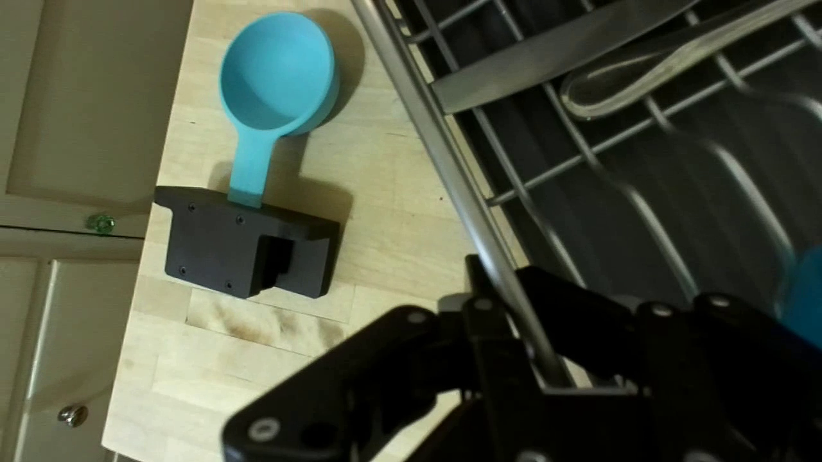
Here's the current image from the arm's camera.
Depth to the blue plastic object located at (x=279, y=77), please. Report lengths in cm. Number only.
28.1
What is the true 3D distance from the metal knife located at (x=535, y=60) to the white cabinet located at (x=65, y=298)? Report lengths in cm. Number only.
72.2
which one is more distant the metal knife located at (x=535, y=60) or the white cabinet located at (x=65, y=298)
white cabinet
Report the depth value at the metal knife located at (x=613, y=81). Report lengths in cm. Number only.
21.0
